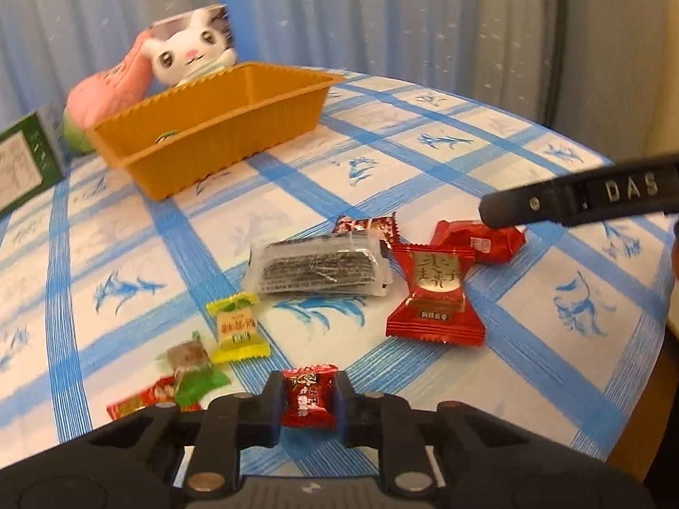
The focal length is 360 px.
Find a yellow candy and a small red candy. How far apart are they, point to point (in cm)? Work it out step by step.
Yellow candy: at (236, 328), depth ≈ 19.2 cm
Small red candy: at (308, 409), depth ≈ 13.5 cm
Difference in the image plane ≈ 4.8 cm
Depth difference = 19.2 - 13.5 = 5.7 cm
Straight-line distance = √(difference in the image plane² + depth difference²) = √(4.8² + 5.7²) = 7.5 cm
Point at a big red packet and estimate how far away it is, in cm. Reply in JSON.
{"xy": [436, 293], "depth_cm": 17.1}
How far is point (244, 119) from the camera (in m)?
0.315
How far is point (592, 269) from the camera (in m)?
0.200
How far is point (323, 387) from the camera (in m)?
0.139
